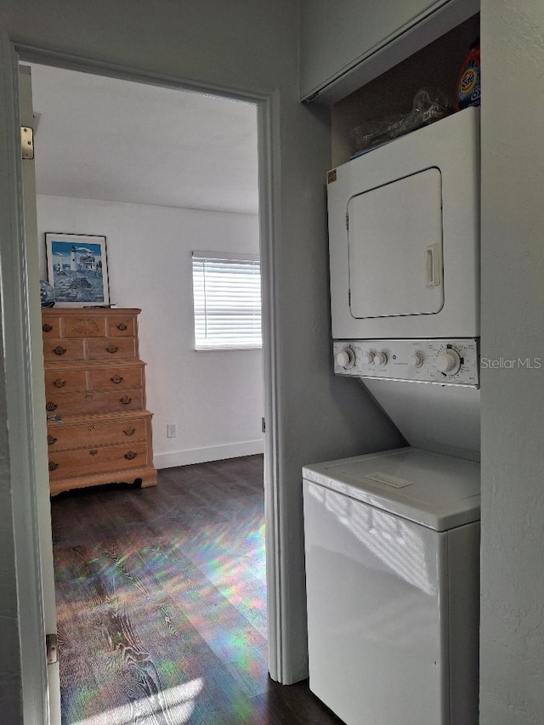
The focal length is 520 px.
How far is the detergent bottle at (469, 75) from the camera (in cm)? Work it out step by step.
Endpoints: (473, 43), (473, 106)
Physical size ≈ 16.9 cm
Size in the image = 106 - 43 = 63 px
Depth = focal length * physical size / size in the image = 520 * 16.9 / 63 = 139.5 cm
